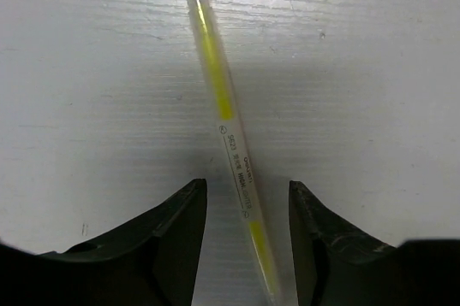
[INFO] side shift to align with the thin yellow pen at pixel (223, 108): 1 cm left
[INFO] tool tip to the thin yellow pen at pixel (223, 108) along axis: 2 cm
